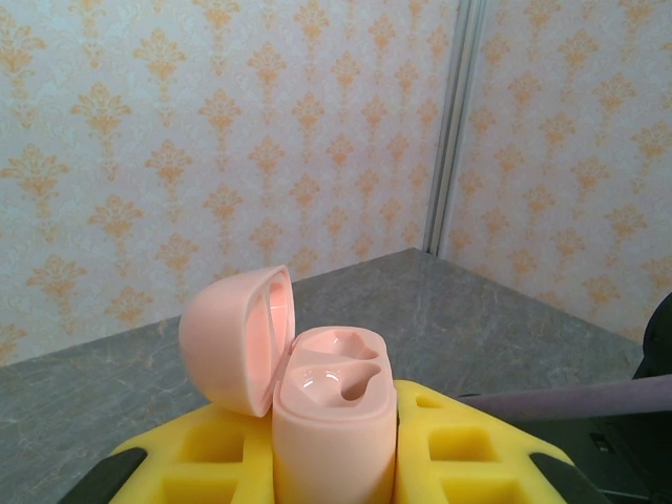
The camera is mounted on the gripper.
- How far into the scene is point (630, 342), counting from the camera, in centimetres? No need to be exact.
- 61 cm
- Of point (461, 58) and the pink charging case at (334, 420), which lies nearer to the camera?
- the pink charging case at (334, 420)
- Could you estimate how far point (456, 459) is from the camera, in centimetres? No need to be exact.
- 7 cm
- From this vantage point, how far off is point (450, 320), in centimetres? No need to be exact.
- 63 cm
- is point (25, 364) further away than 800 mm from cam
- no
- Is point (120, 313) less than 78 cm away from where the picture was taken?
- yes
